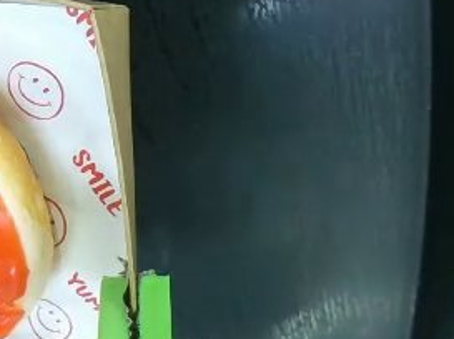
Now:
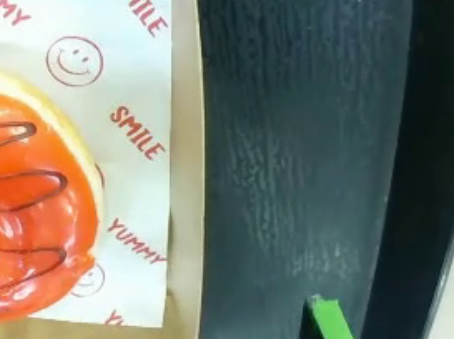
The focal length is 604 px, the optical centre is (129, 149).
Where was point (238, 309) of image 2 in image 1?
[317, 228]
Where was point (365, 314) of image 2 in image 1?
[424, 227]
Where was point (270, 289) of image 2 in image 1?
[343, 205]
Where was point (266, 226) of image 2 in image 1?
[337, 142]
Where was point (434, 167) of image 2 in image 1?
out of view
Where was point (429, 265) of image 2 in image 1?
out of view
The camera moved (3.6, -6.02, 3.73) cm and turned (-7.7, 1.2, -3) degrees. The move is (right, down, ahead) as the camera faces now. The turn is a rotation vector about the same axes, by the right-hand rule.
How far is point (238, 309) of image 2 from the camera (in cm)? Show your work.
In image 1: (317, 228)
Lens distortion: too large to triangulate
Depth ≈ 23.6 cm
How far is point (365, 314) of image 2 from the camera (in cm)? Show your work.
In image 1: (424, 227)
Lens distortion: too large to triangulate
Depth ≈ 23.2 cm
